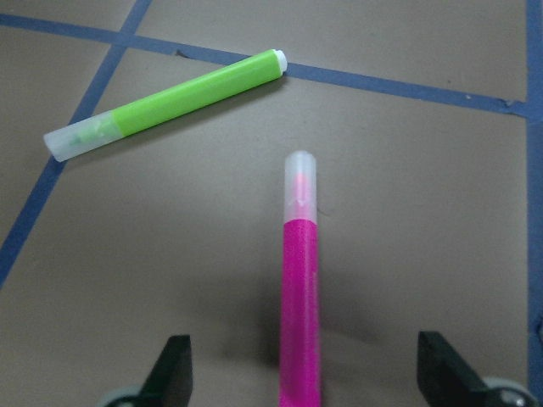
**Question:** For the TCP to reach the pink pen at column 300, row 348, what translation is needed in the TCP frame (cm)?
**Answer:** Getting the fingertips onto the pink pen requires moving 0.1 centimetres left, 0.0 centimetres down and 0.2 centimetres back.

